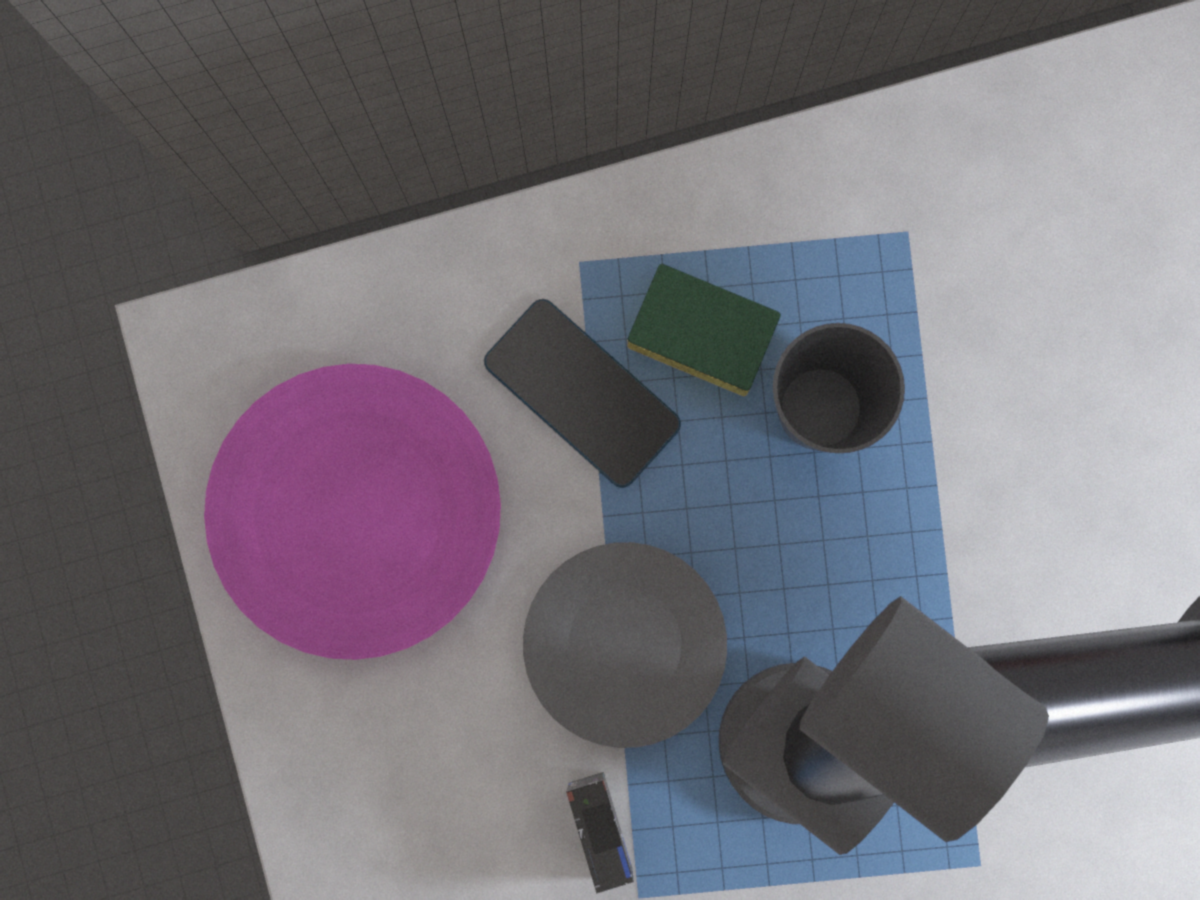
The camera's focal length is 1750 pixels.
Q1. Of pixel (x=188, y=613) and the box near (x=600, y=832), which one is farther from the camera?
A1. pixel (x=188, y=613)

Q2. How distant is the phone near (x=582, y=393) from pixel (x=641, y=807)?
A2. 1.0 ft

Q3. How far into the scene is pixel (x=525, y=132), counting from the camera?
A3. 6.5 ft

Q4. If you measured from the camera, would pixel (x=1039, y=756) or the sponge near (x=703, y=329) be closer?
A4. pixel (x=1039, y=756)

